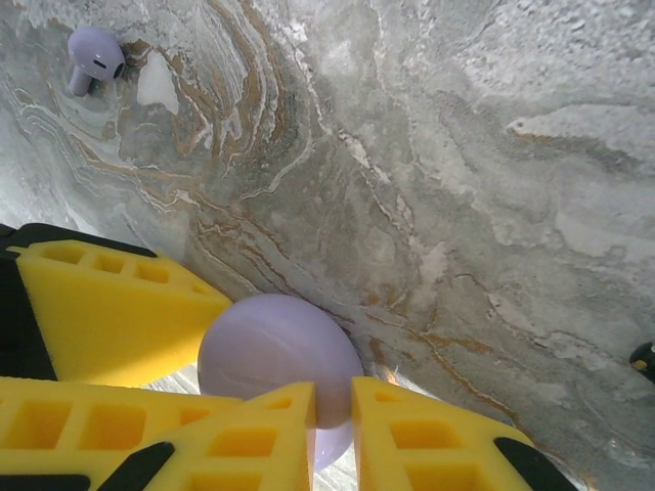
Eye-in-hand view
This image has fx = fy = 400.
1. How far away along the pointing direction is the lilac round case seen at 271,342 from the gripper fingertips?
0.9 centimetres.
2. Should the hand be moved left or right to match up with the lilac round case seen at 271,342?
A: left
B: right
A: left
